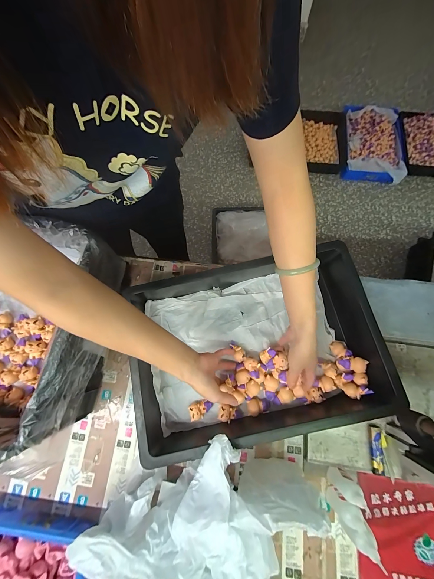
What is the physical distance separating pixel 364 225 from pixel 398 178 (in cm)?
41.0

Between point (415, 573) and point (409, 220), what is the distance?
1.737m

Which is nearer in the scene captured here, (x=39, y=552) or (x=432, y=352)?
(x=39, y=552)

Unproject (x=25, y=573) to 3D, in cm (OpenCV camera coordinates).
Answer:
(-31.8, 47.0, 36.0)

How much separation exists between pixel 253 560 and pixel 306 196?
50.8 cm

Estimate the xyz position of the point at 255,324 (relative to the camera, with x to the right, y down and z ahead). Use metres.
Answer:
(0.082, 0.075, 0.470)

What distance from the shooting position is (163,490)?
15.40 inches

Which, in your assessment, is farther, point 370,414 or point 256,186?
point 256,186

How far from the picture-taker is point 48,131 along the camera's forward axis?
0.159 metres

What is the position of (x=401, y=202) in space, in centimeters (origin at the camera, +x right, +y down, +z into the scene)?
(130.3, -61.7, 153.6)

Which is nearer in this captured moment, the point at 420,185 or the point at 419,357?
the point at 419,357

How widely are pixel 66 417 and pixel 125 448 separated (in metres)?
0.156

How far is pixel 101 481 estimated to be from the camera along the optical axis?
1.412 ft

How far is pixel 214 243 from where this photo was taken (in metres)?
1.204

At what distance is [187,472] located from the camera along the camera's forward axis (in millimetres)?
399

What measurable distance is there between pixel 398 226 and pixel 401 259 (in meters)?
0.275

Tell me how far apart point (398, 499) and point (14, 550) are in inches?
26.90

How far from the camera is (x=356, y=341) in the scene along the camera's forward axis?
43.7 centimetres

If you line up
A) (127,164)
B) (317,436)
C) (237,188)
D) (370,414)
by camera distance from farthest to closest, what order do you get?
(237,188) > (317,436) > (370,414) > (127,164)

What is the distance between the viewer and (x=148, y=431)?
37.6 cm

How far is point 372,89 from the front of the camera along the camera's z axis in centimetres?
187.2

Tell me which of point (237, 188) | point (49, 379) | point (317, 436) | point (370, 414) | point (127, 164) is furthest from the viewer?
point (237, 188)

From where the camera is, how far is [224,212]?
120.2cm
